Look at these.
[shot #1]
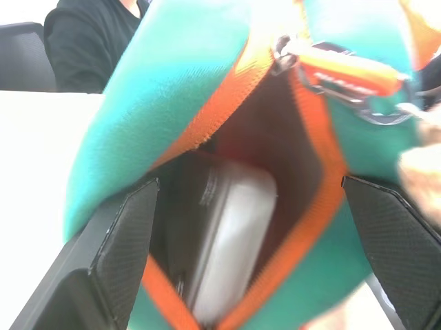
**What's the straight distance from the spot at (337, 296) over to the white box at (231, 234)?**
1.8 in

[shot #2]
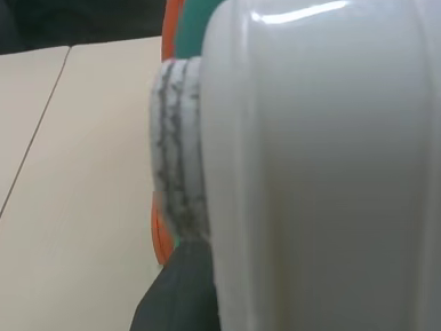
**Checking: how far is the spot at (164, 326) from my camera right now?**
2.5 in

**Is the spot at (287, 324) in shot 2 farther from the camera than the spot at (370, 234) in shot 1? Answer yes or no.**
no

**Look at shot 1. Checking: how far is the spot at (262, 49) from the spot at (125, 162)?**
1.9 in

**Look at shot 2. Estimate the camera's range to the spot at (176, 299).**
2.6 in

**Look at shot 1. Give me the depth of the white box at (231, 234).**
4.0 in

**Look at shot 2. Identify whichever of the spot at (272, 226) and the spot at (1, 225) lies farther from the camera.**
the spot at (1, 225)

